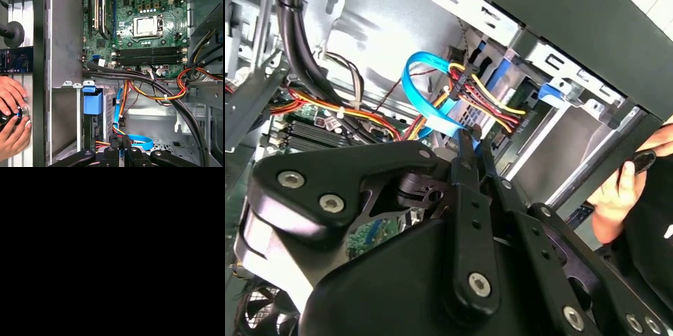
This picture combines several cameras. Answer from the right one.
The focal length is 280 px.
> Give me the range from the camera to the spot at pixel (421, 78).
Approximately 314 millimetres
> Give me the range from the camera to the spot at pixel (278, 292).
Approximately 330 millimetres
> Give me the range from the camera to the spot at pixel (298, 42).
Approximately 158 millimetres
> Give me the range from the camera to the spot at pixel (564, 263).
Approximately 107 millimetres
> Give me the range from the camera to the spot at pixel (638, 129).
Approximately 192 millimetres
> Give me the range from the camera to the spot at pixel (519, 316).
Approximately 69 millimetres
